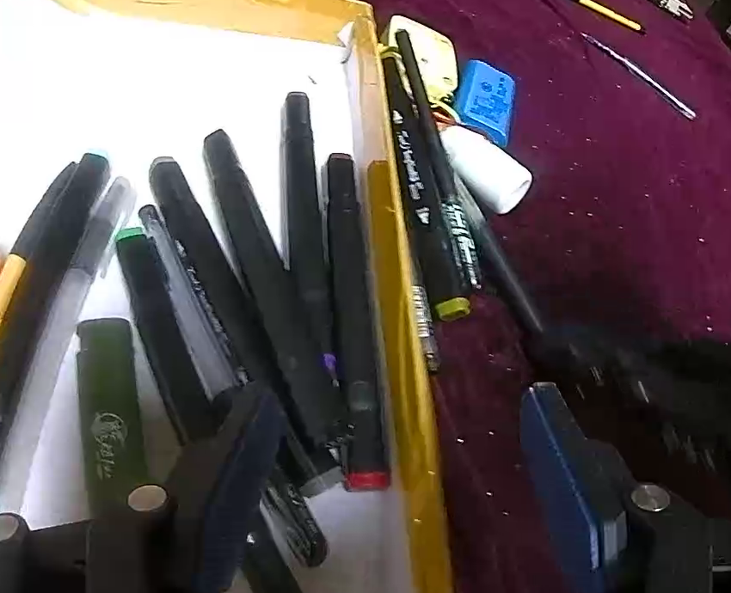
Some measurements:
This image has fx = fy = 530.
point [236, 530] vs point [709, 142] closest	point [236, 530]
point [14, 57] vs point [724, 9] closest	point [14, 57]
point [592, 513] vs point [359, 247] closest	point [592, 513]
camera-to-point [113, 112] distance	21.9 centimetres
